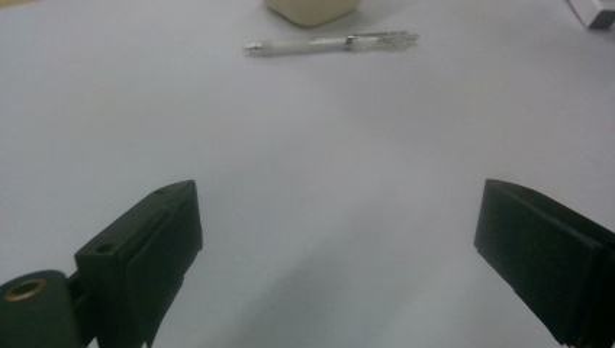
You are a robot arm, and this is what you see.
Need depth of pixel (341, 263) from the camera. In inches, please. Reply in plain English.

Roughly 6 inches.

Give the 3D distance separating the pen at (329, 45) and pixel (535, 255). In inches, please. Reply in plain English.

The distance is about 9 inches.

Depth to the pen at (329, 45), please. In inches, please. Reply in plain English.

10 inches from the camera.

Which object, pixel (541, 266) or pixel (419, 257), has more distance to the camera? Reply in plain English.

Pixel (419, 257), it's more distant.

